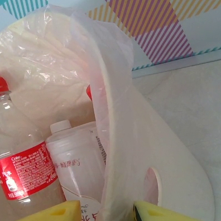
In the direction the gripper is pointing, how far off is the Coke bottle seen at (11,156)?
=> 12.2 centimeters.
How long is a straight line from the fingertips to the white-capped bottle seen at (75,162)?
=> 13.7 centimeters.
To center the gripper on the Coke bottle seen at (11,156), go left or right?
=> Left.
